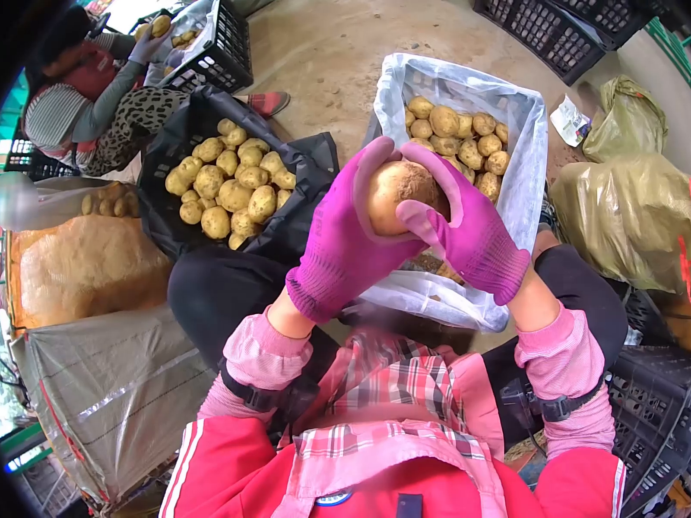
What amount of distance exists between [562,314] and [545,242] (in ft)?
1.187

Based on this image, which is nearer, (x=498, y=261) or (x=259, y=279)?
(x=498, y=261)

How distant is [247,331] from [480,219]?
255mm

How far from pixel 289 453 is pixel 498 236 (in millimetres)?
279

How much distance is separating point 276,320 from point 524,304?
9.07 inches

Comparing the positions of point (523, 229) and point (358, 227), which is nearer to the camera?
point (358, 227)

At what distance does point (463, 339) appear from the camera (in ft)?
2.176

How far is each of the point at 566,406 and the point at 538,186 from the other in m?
0.374

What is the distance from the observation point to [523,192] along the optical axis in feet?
1.321

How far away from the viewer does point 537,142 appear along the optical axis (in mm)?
369

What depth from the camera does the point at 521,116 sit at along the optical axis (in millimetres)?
424

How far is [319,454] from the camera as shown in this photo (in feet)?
0.697

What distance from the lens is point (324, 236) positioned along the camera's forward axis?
21.9 centimetres

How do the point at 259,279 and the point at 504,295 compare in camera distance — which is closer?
the point at 504,295

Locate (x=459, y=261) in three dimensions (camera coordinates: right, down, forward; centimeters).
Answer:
(8.9, 0.1, 19.5)

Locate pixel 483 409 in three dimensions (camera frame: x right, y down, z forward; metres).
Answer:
(0.196, 0.215, 0.298)

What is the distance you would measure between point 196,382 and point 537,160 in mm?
767

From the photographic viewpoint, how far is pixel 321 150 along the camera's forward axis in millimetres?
487

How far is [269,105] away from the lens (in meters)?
0.727

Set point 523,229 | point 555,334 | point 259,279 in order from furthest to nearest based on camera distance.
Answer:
point 523,229
point 259,279
point 555,334

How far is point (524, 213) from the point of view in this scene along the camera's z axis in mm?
386

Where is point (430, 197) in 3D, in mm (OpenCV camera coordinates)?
(72, -53, 216)

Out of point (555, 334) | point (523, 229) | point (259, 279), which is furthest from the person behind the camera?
point (523, 229)
